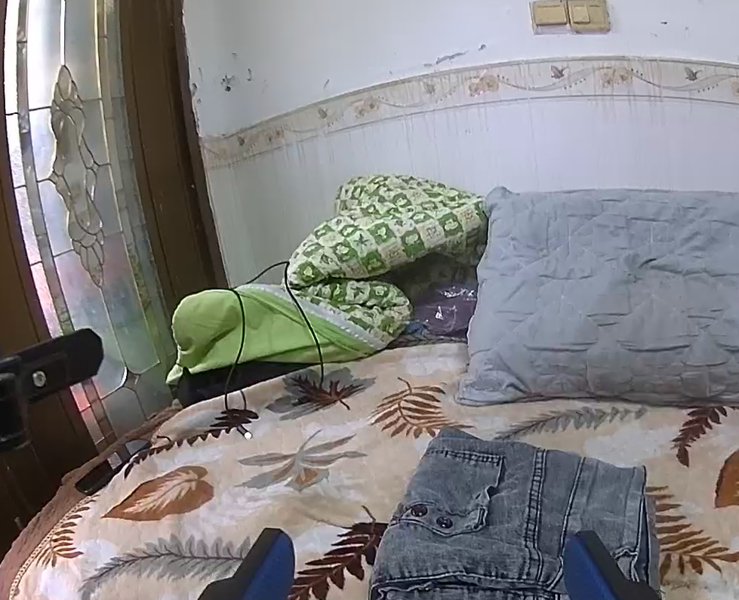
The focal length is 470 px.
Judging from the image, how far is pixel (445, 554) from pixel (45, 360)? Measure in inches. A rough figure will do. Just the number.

11

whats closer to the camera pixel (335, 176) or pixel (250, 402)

pixel (250, 402)

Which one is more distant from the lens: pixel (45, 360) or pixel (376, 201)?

pixel (376, 201)

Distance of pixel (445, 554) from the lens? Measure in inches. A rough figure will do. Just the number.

12

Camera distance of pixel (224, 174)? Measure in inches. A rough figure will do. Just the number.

54

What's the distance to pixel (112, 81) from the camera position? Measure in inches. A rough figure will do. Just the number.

41

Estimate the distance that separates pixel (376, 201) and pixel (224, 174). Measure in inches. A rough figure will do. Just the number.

25

